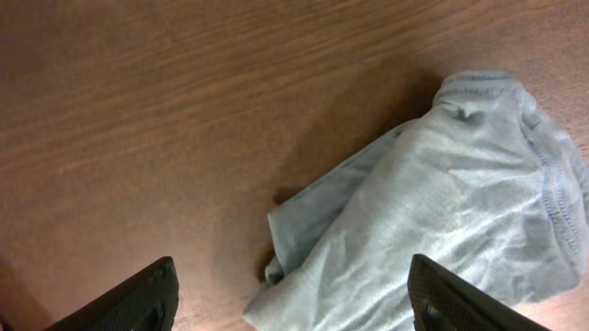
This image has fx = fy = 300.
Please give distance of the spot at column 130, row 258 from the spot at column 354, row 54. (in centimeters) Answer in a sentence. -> It comes to 21 cm.
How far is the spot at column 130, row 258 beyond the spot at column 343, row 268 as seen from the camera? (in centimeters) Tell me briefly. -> Something like 4 cm.
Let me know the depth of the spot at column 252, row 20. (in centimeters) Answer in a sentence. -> That's 18 cm.
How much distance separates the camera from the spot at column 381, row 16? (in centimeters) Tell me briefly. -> Around 18 cm.
